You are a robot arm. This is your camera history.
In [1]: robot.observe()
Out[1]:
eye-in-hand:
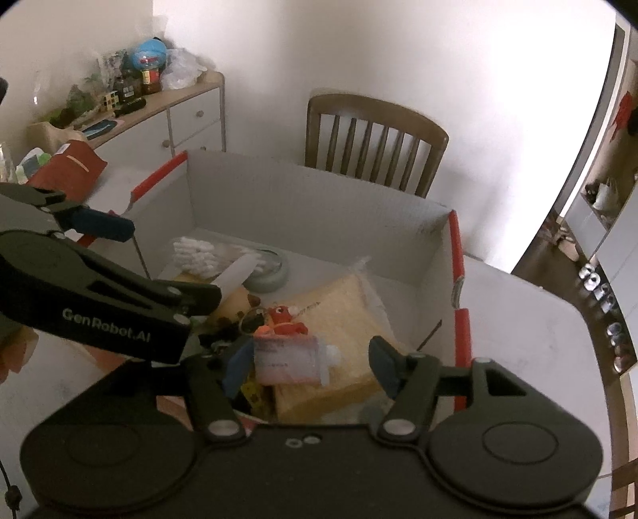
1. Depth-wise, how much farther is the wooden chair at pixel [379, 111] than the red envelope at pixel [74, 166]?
About 455 mm.
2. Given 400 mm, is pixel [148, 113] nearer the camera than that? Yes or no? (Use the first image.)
no
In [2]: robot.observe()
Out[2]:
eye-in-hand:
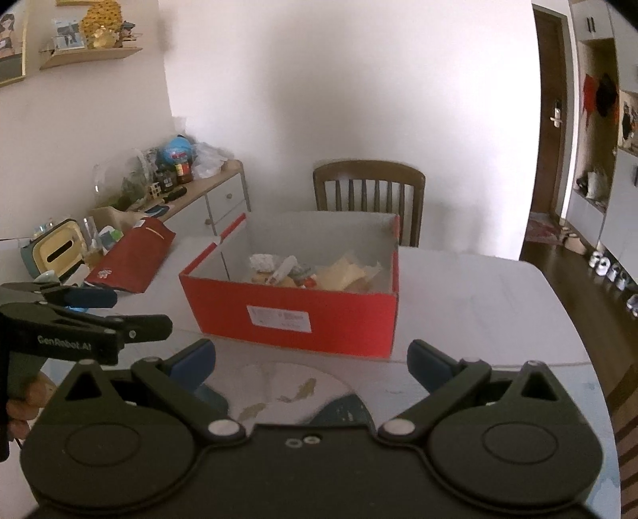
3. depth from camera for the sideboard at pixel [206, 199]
That's 1041 mm.
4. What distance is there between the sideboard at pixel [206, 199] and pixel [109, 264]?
approx 546 mm
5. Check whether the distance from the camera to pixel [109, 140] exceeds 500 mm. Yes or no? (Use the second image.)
yes
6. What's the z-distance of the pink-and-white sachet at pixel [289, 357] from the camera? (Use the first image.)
Close to 142 mm.
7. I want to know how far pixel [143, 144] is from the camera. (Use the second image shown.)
Somewhere near 1042 mm.
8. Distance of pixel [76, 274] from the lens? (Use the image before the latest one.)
Pixel [76, 274] sits about 80 mm away.
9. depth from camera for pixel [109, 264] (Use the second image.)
Pixel [109, 264] sits about 564 mm away.
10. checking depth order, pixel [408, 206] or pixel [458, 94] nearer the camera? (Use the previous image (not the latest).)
It's pixel [408, 206].
